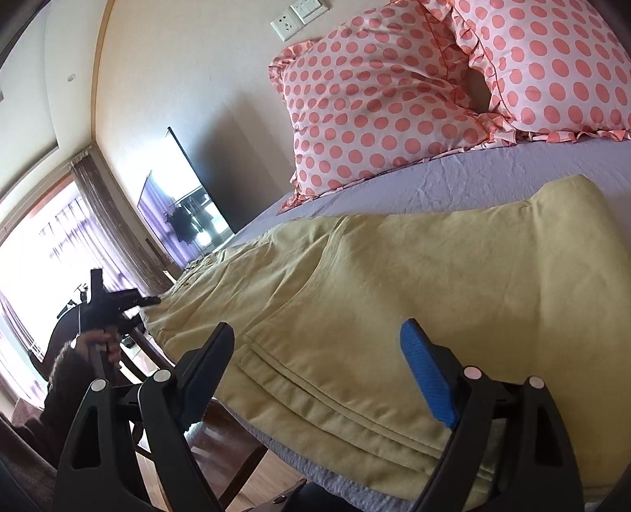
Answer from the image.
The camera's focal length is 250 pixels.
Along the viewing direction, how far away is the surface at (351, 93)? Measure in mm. 426 mm.
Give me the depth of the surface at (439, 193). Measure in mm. 262 mm.
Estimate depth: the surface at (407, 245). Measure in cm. 20.8 cm.
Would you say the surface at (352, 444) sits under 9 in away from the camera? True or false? True.
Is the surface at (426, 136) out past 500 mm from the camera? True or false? False.
